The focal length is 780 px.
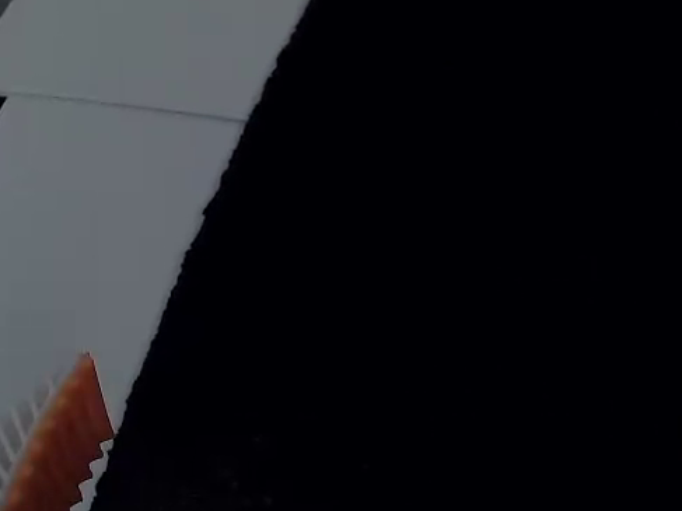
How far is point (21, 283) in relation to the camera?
30.3cm

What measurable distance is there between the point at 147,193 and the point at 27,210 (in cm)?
6.3

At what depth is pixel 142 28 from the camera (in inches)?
14.20

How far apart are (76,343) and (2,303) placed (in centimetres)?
4.7

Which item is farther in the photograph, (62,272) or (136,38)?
(136,38)

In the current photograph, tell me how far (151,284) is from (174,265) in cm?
1.2

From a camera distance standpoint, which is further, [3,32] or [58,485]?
[3,32]

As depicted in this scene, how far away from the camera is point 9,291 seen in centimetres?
30.2

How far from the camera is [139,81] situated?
0.344 m

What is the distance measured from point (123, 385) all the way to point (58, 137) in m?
0.132

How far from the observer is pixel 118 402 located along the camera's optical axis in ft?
0.887

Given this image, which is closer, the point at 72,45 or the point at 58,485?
the point at 58,485

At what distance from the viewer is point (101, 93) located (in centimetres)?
34.5

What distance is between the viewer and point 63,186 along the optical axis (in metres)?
0.323

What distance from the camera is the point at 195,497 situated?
0.236 meters

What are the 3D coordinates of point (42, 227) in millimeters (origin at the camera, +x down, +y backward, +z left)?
(-12, -314, 132)

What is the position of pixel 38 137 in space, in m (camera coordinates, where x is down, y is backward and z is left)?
(-0.056, -0.339, 0.147)

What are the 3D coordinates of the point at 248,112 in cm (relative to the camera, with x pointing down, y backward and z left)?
(-6.1, -32.3, 4.0)

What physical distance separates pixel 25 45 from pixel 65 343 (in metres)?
0.186

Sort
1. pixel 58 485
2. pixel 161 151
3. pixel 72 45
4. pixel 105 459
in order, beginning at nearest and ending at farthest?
pixel 58 485
pixel 105 459
pixel 161 151
pixel 72 45

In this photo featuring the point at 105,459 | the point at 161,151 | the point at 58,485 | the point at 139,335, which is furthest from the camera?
the point at 161,151

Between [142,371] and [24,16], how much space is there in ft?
0.818

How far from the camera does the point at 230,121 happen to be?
0.323 m
